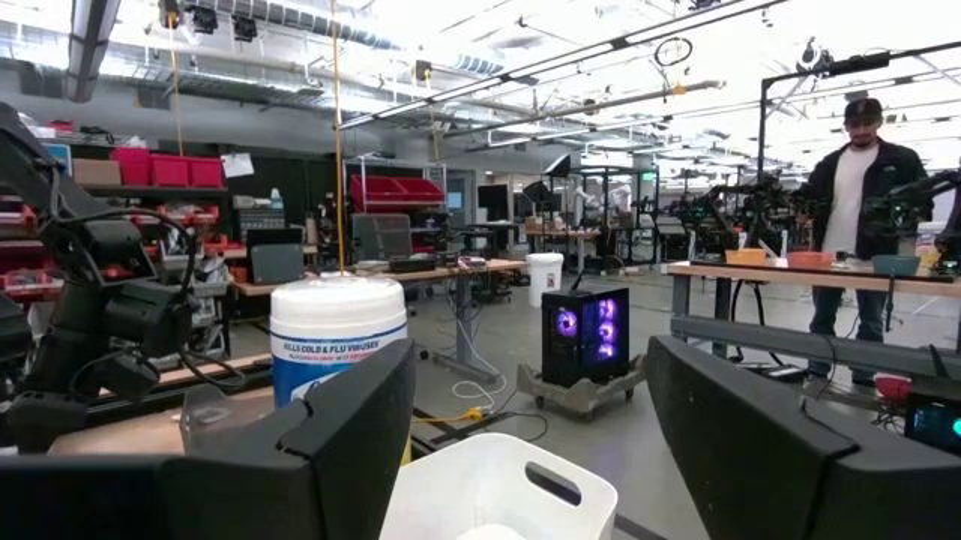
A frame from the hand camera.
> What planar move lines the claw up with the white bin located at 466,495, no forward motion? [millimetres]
left by 24 / down by 247
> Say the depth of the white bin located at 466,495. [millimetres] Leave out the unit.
386
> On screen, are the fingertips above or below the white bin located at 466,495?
above
